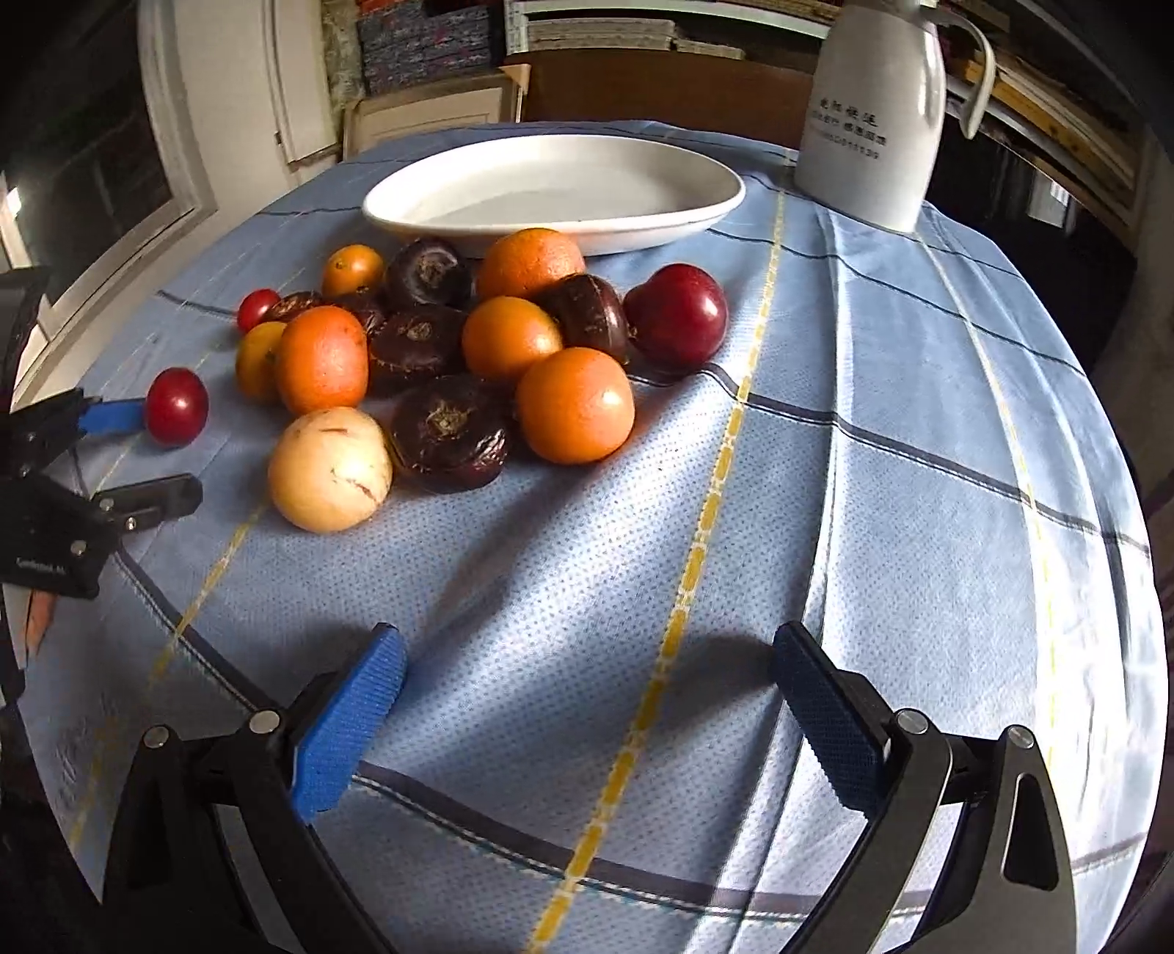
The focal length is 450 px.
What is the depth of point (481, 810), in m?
0.091
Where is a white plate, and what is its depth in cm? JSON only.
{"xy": [617, 194], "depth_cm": 29.3}
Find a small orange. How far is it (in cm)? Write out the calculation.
Pixel: (577, 412)
Edges: (519, 421), (631, 390)
Apparent size = √((631 − 519)² + (421 − 390)²) = 116 px
Physical size ≈ 3.7 cm
Distance = focal length × physical size / apparent size = 450 × 3.7 / 116 = 14.4 cm
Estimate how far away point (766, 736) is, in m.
0.101
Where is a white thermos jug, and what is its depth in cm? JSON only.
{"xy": [862, 177], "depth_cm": 28.8}
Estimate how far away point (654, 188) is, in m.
0.302
